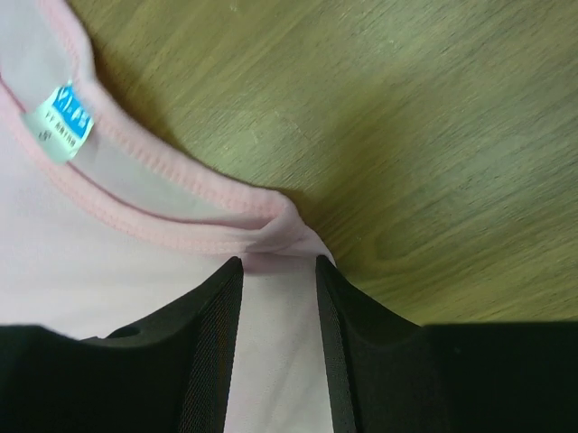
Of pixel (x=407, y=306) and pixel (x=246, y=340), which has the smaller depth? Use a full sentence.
The nearer to the camera, of pixel (x=407, y=306) and pixel (x=246, y=340), is pixel (x=407, y=306).
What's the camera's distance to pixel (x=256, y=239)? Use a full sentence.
The z-distance from the camera to pixel (x=256, y=239) is 15.0 centimetres.
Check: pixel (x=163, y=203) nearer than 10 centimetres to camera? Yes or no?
No.
